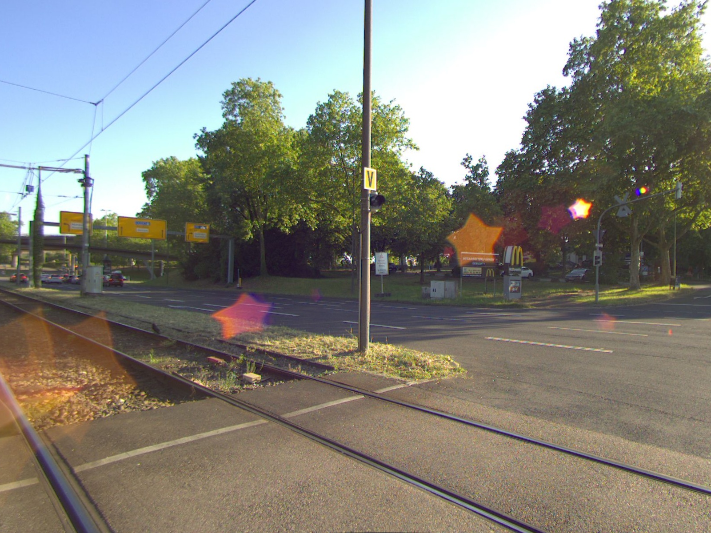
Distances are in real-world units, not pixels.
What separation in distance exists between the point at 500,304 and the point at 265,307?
13.2 metres

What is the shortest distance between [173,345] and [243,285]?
37347 mm

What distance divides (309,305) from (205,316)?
8.52 m

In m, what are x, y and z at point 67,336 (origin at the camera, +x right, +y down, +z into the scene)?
(-6.94, 1.62, 11.02)

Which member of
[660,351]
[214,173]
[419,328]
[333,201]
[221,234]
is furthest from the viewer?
[221,234]

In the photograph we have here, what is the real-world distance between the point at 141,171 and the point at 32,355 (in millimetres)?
76209

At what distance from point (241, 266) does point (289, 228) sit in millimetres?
7830

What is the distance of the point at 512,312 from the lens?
62.3 feet

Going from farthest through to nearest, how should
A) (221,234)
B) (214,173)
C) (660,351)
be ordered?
(221,234), (214,173), (660,351)

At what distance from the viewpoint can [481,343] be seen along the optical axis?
1031cm

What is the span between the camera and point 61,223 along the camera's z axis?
41768 millimetres

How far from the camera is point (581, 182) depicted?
30541 millimetres

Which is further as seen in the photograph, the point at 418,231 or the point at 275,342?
the point at 418,231

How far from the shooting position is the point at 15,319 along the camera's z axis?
14.6 meters

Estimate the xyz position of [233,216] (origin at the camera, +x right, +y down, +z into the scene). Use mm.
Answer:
(-15405, -6153, 56917)

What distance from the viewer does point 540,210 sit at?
109 feet

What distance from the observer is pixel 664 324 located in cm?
1426

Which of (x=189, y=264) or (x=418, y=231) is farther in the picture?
(x=189, y=264)

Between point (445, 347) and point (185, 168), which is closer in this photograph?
point (445, 347)

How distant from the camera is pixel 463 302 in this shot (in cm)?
2559

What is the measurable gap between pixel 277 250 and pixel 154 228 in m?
13.8

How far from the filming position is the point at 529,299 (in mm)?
26683

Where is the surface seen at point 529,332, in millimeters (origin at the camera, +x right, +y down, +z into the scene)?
(4965, 1815, 12183)
